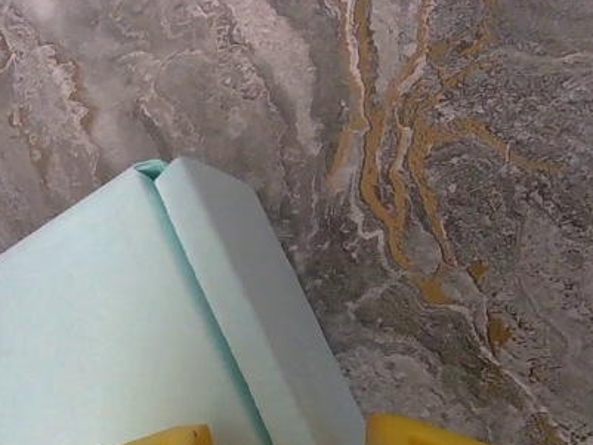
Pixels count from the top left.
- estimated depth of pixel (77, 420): 10 cm.
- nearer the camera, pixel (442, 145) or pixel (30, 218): Pixel (442, 145).
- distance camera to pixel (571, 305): 11 cm.
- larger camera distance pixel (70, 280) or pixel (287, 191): Pixel (287, 191).
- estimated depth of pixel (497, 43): 12 cm.
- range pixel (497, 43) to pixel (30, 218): 13 cm.
